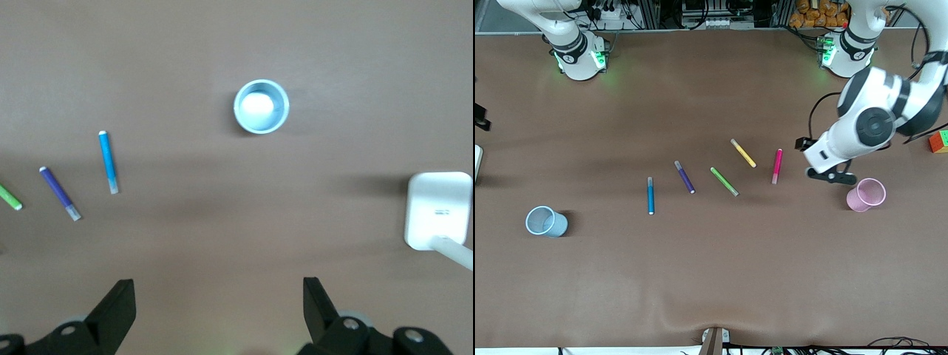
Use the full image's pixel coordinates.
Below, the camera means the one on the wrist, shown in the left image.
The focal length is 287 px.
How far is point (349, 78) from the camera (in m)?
0.559
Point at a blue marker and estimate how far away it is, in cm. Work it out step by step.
Location: (108, 161)
Opposite edges: (102, 131), (115, 192)
Apparent span = √((115 − 102)² + (192 − 131)²) = 62 px
Actual span ≈ 13.2 cm
Depth = focal length × actual span / apparent span = 287 × 13.2 / 62 = 61.1 cm
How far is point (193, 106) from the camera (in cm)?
57.9
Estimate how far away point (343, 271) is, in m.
0.643
